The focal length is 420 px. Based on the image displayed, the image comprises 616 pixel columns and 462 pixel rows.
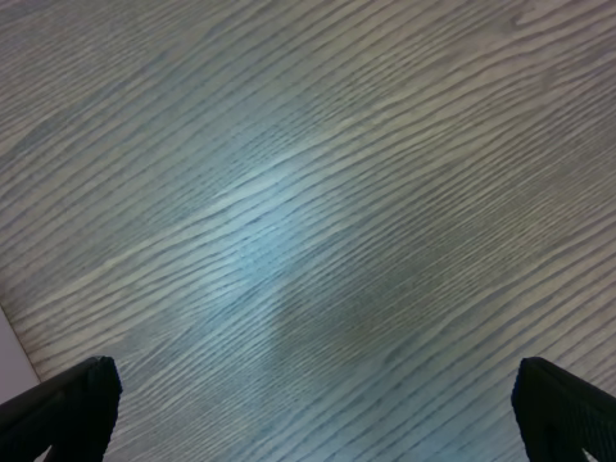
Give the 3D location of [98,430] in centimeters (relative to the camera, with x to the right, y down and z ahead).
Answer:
(-4.5, 4.3, 8.9)

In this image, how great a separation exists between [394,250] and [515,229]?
9.4cm

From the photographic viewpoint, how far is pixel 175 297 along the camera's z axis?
0.310 m

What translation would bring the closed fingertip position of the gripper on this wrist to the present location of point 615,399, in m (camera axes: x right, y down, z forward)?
(0.052, -0.006, -0.025)

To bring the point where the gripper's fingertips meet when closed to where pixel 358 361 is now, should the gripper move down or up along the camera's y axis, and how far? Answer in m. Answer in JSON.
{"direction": "down", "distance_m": 0.062}

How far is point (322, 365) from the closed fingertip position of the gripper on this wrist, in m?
0.221

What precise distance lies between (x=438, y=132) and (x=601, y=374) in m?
0.217

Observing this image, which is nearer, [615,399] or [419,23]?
[615,399]

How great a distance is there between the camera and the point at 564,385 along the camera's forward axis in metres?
0.076

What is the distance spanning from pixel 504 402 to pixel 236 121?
29.1 cm

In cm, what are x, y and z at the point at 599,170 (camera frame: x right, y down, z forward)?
(22.6, -4.7, 31.8)

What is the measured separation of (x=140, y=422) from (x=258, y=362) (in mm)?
96

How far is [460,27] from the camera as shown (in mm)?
326

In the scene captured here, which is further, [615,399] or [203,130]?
[203,130]

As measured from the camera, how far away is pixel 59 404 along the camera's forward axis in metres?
0.076

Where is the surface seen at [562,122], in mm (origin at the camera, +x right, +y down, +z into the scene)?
(199, -85, 321)

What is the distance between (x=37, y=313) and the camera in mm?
309

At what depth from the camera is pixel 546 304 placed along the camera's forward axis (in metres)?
0.310

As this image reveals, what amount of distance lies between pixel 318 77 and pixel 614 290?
0.909ft

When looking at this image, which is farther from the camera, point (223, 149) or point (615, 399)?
point (223, 149)

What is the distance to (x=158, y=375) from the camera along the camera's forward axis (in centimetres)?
30.6

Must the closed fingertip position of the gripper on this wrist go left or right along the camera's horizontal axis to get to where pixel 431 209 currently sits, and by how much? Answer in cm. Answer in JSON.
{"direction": "right", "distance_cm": 9.4}

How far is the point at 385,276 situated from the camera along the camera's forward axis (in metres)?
0.311

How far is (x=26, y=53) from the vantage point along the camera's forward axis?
32.5cm

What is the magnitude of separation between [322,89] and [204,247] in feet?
0.496
